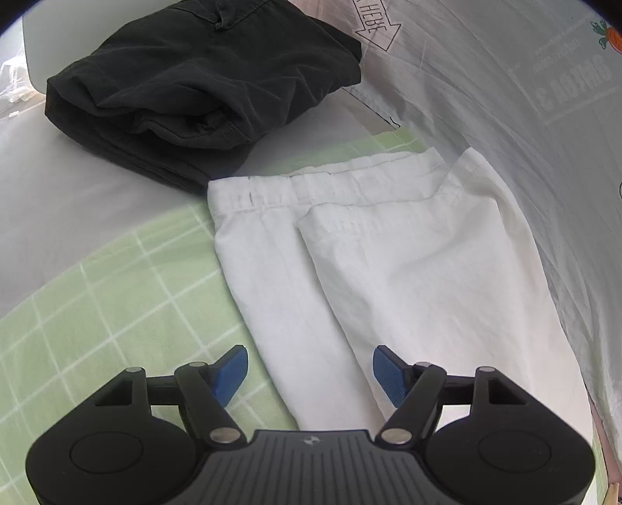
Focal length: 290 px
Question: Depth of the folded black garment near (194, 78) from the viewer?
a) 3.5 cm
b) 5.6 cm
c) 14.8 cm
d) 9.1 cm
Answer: c)

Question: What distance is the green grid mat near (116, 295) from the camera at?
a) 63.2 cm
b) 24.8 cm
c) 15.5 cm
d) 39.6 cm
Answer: c)

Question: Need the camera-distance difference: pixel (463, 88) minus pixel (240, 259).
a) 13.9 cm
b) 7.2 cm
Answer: b)

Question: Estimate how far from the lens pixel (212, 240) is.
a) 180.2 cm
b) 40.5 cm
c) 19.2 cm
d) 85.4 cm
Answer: c)

